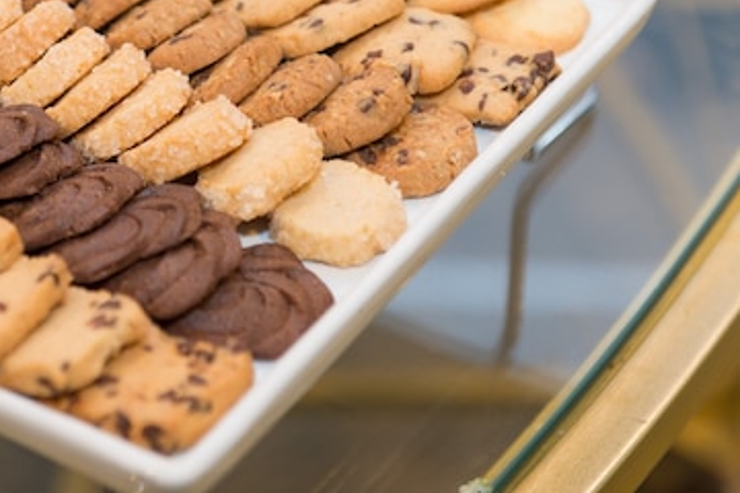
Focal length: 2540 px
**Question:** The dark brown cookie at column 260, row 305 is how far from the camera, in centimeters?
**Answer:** 71.8 cm

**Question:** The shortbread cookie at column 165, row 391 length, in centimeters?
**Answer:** 5.2 cm

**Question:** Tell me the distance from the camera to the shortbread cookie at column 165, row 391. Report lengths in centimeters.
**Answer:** 68.3 cm

